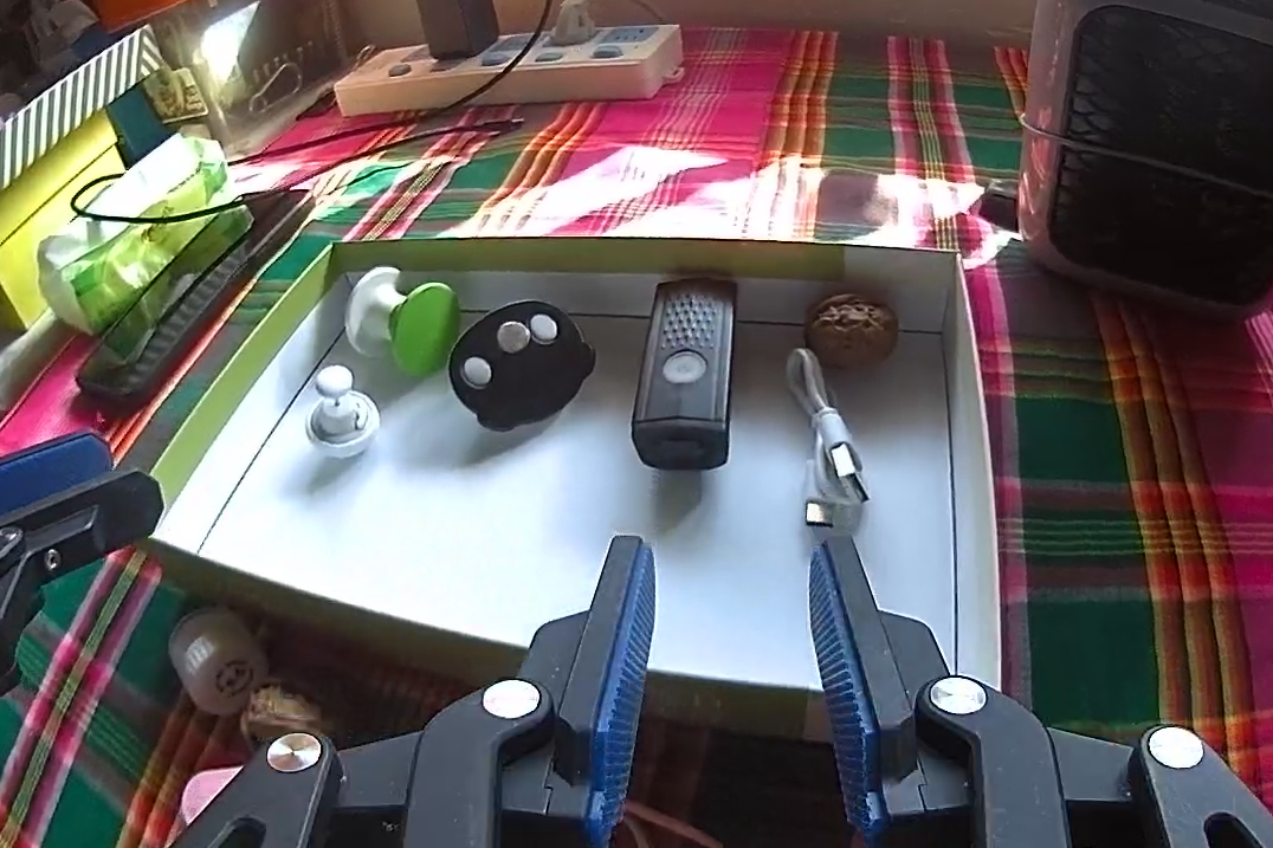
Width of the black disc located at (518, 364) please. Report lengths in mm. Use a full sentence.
The estimated width of the black disc located at (518, 364) is 45 mm.
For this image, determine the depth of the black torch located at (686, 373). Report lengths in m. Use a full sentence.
In camera coordinates, the black torch located at (686, 373) has a depth of 0.211 m.
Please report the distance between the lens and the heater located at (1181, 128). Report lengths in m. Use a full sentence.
In this image, the depth of the heater located at (1181, 128) is roughly 0.198 m.
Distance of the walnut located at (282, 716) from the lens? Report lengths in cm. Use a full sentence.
Relative to the camera, the walnut located at (282, 716) sits at a depth of 13.6 cm.
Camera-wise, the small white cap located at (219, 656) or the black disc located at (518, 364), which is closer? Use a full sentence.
Between the small white cap located at (219, 656) and the black disc located at (518, 364), the one closer to the camera is the small white cap.
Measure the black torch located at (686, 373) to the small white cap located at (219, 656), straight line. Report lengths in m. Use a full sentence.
Measured in 3D, the distance from the black torch located at (686, 373) to the small white cap located at (219, 656) is 0.157 m.
